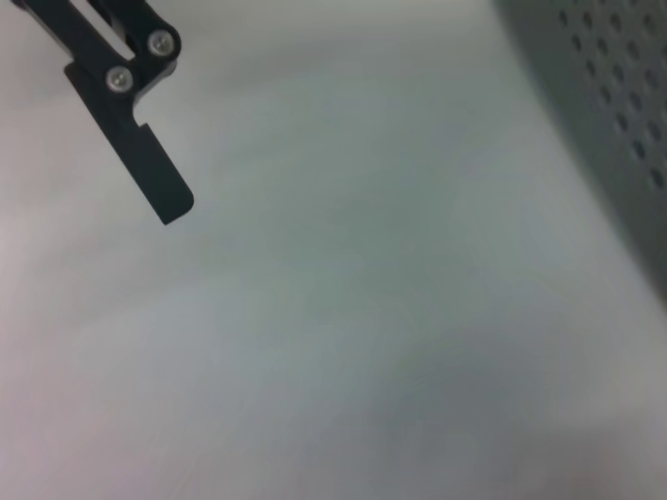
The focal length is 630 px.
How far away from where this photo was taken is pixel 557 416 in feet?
0.654

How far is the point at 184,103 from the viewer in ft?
0.797

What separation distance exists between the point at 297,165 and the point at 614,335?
124 millimetres

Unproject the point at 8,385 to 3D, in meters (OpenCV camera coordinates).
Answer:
(-0.107, 0.043, 0.206)

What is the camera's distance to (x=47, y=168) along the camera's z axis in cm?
23.4

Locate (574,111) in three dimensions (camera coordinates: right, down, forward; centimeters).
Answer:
(7.8, -4.8, 21.3)

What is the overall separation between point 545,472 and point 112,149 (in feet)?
0.610

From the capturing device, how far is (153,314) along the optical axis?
8.41 inches

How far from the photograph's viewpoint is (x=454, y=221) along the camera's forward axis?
0.734ft

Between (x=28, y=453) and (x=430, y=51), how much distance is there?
0.659 ft

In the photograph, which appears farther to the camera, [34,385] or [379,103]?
[379,103]

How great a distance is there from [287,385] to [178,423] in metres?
0.036

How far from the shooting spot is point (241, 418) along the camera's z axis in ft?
0.658

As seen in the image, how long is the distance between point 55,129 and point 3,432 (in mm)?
110

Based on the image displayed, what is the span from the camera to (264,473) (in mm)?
194

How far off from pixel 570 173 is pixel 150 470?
173 millimetres

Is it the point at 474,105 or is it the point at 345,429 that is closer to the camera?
the point at 345,429

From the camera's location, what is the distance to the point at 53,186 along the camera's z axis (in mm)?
231

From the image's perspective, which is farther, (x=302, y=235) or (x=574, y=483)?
(x=302, y=235)

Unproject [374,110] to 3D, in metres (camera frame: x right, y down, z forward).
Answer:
(0.013, -0.055, 0.241)

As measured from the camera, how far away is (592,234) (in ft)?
0.722
